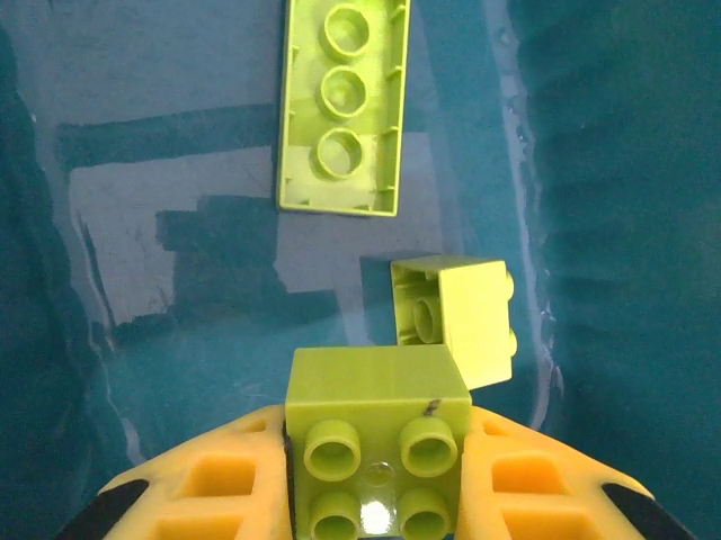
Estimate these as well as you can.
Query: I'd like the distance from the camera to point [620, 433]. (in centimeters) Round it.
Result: Maybe 13 cm.
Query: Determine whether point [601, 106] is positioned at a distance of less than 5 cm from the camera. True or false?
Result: False
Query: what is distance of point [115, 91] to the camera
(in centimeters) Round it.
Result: I'd estimate 11 cm.
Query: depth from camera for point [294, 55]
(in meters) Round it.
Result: I'd say 0.11 m.
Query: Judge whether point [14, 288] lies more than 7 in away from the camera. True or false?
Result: False
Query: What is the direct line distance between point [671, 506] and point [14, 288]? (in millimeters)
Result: Estimated: 167 mm.
